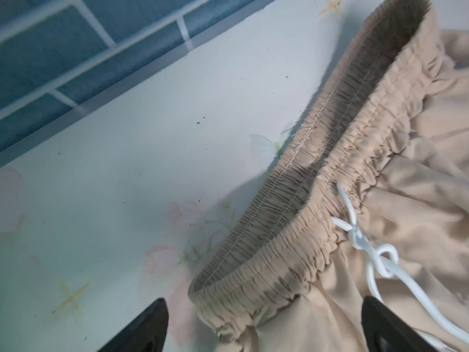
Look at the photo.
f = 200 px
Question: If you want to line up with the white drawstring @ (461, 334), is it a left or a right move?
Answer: Right.

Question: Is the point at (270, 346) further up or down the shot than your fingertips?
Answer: Down.

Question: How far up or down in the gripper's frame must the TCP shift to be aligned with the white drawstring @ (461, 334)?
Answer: 5.1 cm down.

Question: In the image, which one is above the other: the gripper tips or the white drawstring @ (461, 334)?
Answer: The gripper tips.

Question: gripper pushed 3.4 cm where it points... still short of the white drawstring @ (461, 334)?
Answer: No.

